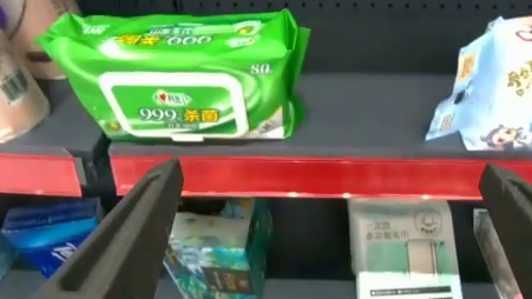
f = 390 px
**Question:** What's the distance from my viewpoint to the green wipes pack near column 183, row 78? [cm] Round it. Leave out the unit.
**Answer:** 30

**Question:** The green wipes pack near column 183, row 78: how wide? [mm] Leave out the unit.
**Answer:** 108

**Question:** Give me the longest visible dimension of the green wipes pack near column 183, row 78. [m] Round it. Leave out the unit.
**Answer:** 0.19

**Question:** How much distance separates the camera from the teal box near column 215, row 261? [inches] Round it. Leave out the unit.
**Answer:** 22

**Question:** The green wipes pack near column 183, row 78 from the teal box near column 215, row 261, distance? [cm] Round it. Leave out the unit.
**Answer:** 32

